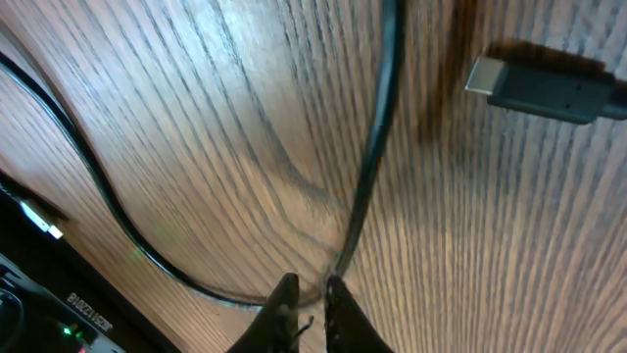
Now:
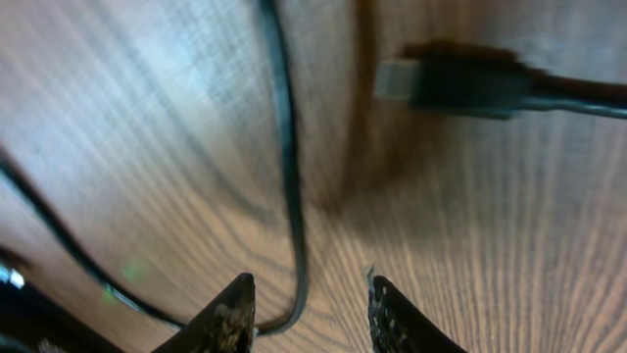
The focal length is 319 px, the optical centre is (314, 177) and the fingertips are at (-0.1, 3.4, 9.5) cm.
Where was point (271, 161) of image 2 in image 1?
[336, 142]
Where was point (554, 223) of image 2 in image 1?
[598, 225]
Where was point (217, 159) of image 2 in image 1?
[284, 136]
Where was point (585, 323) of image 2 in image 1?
[605, 323]
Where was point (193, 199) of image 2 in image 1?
[249, 172]
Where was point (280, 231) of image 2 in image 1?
[328, 210]
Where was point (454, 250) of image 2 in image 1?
[494, 241]
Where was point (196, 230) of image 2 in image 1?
[244, 203]
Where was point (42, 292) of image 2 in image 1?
[73, 247]
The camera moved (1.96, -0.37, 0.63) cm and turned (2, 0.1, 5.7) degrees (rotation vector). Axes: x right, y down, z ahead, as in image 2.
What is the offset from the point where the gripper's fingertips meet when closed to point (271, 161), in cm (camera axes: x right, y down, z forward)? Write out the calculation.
In image 1: (336, 142)
Lens distortion: small
With the camera's turn undone = (336, 142) rotated by (-2, -0.1, -5.7) degrees = (332, 151)
Disparity in x = 332 − 271 = 61 px
Pixels from centre = 332 − 314 = 18 px
Depth = (focal length × move right − pixels from centre × move ahead) ÷ disparity = (319 × 1.96 − 18 × 0.63) ÷ 61 = (625.24 − 11.34) ÷ 61 = 613.9 ÷ 61 = 10.1 cm
Right of the camera = (x − centre x) × depth ÷ focal length = (271 − 314) × 10.1 ÷ 319 = -1.4 cm
Down from the camera = (y − centre y) × depth ÷ focal length = (161 − 177) × 10.1 ÷ 319 = -0.5 cm
From the fingertips = (right, down, depth) − fingertips = (-1.4, -0.5, 10.1) − (-0.1, 3.4, 9.5) = (-1.3, -3.9, 0.6) cm
Between the fingers? no
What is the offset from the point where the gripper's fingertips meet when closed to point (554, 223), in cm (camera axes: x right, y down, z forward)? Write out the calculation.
In image 1: (598, 225)
Lens distortion: small
With the camera's turn undone = (598, 225) rotated by (-2, -0.1, -5.7) degrees = (602, 208)
Disparity in x = 602 − 554 = 48 px
Pixels from centre = 602 − 314 = 288 px
Depth = (focal length × move right − pixels from centre × move ahead) ÷ disparity = (319 × 1.96 − 288 × 0.63) ÷ 48 = (625.24 − 181.44) ÷ 48 = 443.8 ÷ 48 = 9.2 cm
Right of the camera = (x − centre x) × depth ÷ focal length = (554 − 314) × 9.2 ÷ 319 = 6.9 cm
Down from the camera = (y − centre y) × depth ÷ focal length = (223 − 177) × 9.2 ÷ 319 = 1.3 cm
From the fingertips = (right, down, depth) − fingertips = (6.9, 1.3, 9.2) − (-0.1, 3.4, 9.5) = (7.0, -2.1, -0.3) cm
Between the fingers? no
